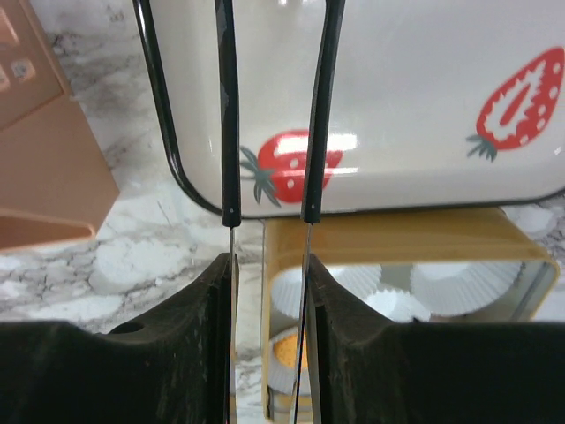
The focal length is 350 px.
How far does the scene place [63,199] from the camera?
0.160 m

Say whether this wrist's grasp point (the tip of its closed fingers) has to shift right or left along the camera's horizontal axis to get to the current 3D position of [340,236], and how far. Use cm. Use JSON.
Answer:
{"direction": "right", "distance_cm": 3.9}

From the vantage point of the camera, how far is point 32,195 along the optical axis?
0.140 metres

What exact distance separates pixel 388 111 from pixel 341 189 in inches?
2.14

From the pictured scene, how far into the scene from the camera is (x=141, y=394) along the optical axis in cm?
5.0

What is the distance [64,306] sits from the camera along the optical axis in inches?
10.67

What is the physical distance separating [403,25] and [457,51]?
35 millimetres

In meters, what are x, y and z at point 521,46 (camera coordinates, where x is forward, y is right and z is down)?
(0.185, 0.128, -0.091)

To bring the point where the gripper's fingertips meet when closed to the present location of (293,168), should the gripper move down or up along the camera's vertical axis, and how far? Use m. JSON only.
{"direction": "up", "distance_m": 0.048}

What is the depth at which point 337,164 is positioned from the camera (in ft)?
0.709

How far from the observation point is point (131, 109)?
19.1cm

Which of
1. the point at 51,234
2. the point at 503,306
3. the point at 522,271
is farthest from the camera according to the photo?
the point at 503,306

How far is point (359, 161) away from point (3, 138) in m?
0.176

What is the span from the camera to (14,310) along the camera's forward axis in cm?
27.0

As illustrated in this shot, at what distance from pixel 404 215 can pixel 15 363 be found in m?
0.225

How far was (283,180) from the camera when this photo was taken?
21.8cm

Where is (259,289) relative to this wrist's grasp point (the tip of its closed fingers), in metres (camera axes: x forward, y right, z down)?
(0.130, -0.015, 0.041)

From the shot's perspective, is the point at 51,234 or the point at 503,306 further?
the point at 503,306

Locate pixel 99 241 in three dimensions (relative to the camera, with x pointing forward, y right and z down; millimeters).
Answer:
(239, -129, 19)

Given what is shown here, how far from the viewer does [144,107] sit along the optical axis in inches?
7.50

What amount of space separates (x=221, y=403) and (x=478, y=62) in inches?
8.11

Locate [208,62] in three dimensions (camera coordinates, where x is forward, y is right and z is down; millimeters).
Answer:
(177, -39, -78)

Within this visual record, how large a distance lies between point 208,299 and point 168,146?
11.9 cm

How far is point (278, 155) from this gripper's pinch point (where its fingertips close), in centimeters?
8.2

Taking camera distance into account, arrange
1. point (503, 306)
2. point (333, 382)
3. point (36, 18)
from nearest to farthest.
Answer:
point (333, 382) < point (36, 18) < point (503, 306)

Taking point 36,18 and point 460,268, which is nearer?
point 36,18

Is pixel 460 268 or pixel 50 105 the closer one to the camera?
pixel 50 105
